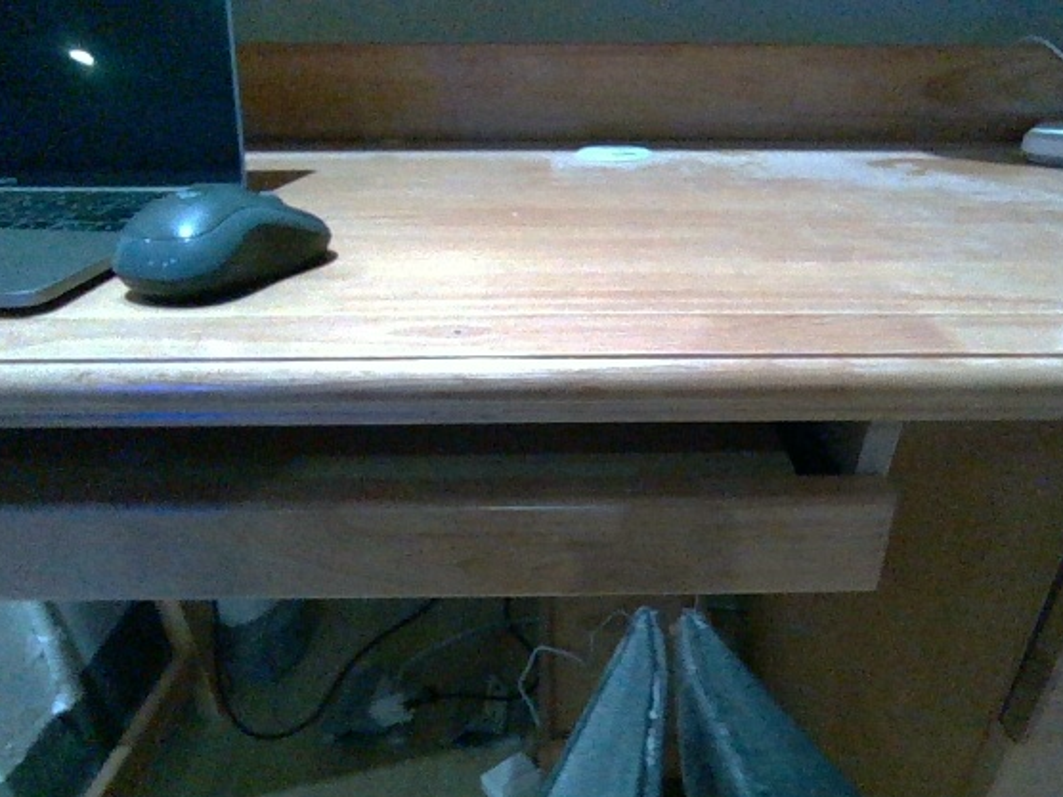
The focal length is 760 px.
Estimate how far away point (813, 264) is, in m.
0.38
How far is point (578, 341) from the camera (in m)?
0.28
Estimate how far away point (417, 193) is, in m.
0.52
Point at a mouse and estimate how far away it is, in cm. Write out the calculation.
Location: (205, 239)
Endpoints: (117, 243), (327, 243)
Apparent size = 327 − 117 = 210 px
Real size ≈ 8.8 cm
Distance = focal length × real size / apparent size = 760 × 8.8 / 210 = 31.8 cm
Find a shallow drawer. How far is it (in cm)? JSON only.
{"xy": [431, 511], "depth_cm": 30.2}
